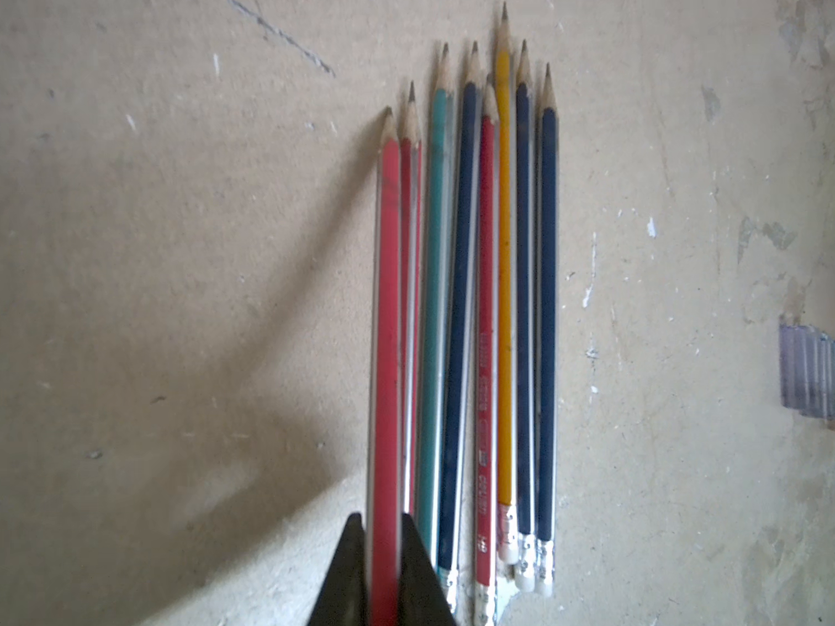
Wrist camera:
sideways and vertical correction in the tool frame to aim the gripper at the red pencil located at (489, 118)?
right 4 cm / up 9 cm

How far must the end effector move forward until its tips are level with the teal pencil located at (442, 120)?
8 cm

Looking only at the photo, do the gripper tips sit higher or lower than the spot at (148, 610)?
higher

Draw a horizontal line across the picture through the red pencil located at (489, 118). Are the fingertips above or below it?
below

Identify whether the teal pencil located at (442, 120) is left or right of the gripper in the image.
right

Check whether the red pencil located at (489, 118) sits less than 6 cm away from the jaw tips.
nope

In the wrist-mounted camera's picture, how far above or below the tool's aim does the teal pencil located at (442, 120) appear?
up 9 cm

